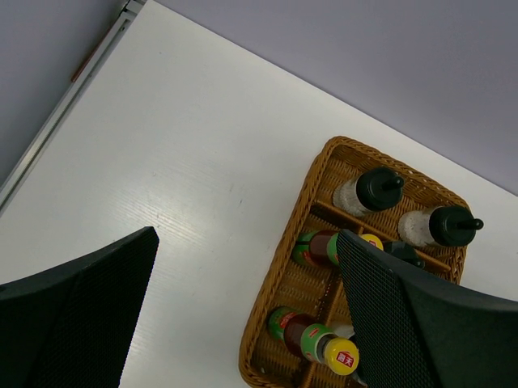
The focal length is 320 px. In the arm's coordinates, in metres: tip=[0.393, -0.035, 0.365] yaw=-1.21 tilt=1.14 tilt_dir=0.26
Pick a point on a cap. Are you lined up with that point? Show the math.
Cap: at (380, 186)
Going straight down, the gripper lands at: (201, 262)
Gap right in the image ≈ 0.235 m
Gap up in the image ≈ 0.106 m
Image right, in the arm's axes = (cos(yaw), sin(yaw)) = (cos(-1.21), sin(-1.21)) = (0.353, -0.936)
Image up, in the arm's axes = (-sin(yaw), cos(yaw)) = (0.936, 0.353)
Move = gap right * image right + gap up * image up = 0.235 * (0.353, -0.936) + 0.106 * (0.936, 0.353) = (0.182, -0.183) m
New position = tip + move = (0.393, -0.035) + (0.182, -0.183) = (0.575, -0.218) m
Distance to move = sqrt(0.182^2 + (-0.183)^2) = 0.258 m
Lined up (within 0.02 m)? 0.258 >= 0.02, so no
